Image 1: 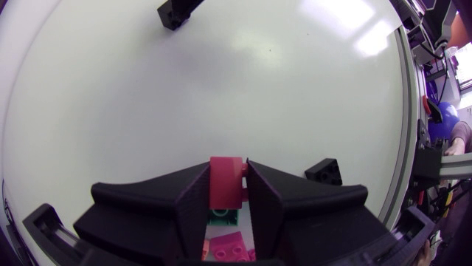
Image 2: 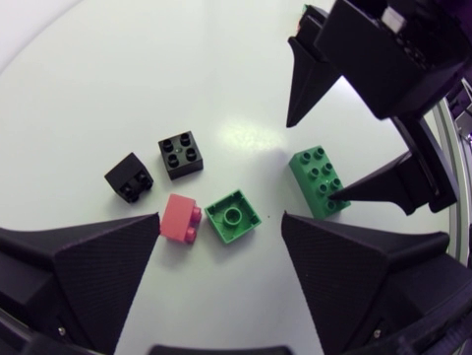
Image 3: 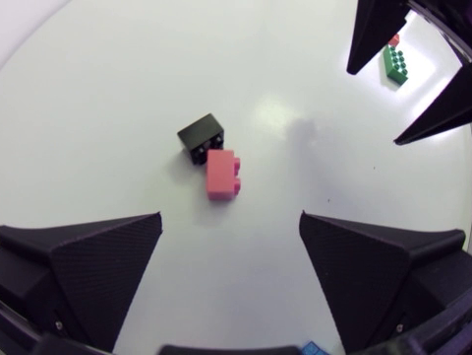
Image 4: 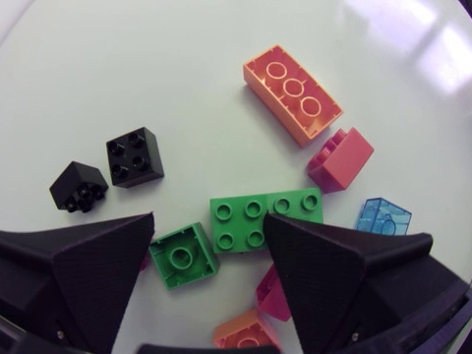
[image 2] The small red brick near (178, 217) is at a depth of 15.1 cm.
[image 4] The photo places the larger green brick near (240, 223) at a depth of 11.9 cm.
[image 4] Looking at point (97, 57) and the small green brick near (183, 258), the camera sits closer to the small green brick near (183, 258).
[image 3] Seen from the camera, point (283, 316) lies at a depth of 15.7 cm.
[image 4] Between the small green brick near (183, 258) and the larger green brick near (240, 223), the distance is 4.0 cm.
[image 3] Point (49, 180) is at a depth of 17.1 cm.
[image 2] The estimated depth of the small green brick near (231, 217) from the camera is 17.2 cm.
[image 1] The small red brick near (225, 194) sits 11.0 cm from the camera.
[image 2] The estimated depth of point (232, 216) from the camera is 17.1 cm.
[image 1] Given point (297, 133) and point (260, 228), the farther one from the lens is point (297, 133).
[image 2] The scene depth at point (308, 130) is 22.9 cm.
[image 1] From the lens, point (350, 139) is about 16.4 cm away.
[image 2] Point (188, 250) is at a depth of 17.1 cm.
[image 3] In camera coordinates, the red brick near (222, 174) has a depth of 15.5 cm.
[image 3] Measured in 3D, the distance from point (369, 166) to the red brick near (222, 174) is 15.3 cm.
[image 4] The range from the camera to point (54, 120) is 15.8 cm.
